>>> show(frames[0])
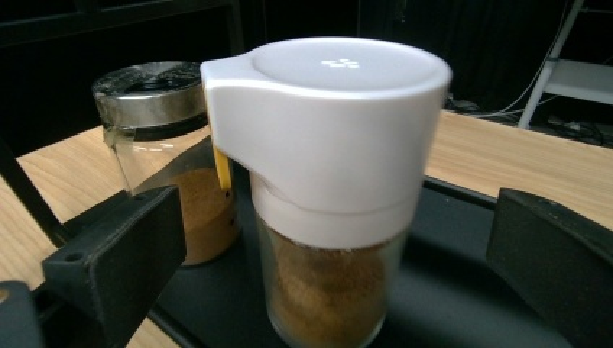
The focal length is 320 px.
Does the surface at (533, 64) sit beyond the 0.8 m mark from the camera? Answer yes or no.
yes
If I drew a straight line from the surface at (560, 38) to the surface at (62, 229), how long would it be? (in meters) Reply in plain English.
About 1.62 m.
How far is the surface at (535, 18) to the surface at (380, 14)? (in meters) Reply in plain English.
Roughly 0.77 m.
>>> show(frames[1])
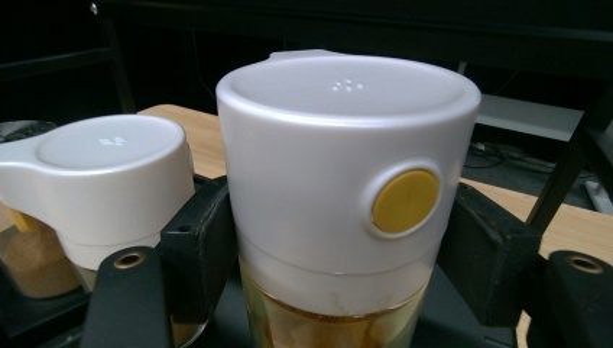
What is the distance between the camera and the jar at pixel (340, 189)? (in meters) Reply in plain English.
Maybe 0.05 m.
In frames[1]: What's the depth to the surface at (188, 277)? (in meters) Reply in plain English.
Looks like 0.07 m.
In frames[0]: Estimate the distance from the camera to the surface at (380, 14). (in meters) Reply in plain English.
Looks like 1.13 m.
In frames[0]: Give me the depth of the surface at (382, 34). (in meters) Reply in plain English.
Approximately 1.16 m.
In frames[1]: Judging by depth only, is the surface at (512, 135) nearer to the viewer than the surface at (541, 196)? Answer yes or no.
no
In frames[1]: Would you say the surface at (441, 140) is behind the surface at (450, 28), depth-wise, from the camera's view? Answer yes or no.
no
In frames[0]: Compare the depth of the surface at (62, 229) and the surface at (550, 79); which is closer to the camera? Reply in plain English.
The closer one is the surface at (62, 229).
